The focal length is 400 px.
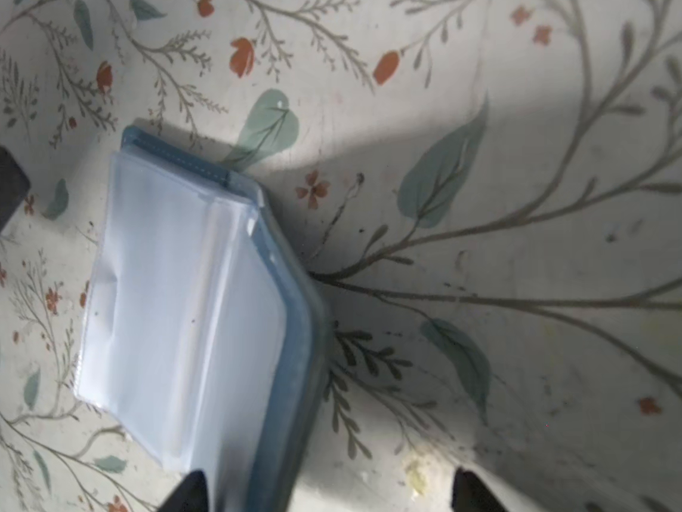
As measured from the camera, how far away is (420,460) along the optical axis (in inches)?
4.42

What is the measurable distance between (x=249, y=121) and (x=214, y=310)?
6.0 cm

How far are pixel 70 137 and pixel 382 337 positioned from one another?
17.2 cm

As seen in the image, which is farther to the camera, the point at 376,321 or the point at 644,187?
the point at 376,321

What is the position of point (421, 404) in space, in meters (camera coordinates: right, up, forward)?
(0.022, -0.039, 0.111)

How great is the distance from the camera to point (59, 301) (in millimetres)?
202

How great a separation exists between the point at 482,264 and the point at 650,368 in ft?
0.129

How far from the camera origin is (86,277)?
0.189m

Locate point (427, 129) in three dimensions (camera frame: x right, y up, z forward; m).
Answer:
(0.022, 0.030, 0.105)

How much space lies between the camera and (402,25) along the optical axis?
10.7 centimetres

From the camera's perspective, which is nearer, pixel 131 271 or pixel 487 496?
pixel 487 496

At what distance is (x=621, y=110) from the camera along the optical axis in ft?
0.281

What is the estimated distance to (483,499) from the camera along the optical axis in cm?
8.2

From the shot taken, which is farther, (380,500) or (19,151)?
(19,151)

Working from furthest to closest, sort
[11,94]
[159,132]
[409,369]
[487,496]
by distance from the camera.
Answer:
[11,94] → [159,132] → [409,369] → [487,496]

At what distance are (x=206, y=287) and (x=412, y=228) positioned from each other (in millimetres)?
71

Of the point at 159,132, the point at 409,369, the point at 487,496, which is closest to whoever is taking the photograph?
the point at 487,496

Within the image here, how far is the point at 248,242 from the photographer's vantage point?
0.416ft

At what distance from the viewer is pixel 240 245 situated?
0.128 meters

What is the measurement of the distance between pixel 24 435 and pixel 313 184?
241mm

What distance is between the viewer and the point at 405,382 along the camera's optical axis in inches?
4.45

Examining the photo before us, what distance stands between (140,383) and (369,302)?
4.10 inches

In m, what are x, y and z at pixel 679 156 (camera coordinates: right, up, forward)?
(0.067, 0.018, 0.082)
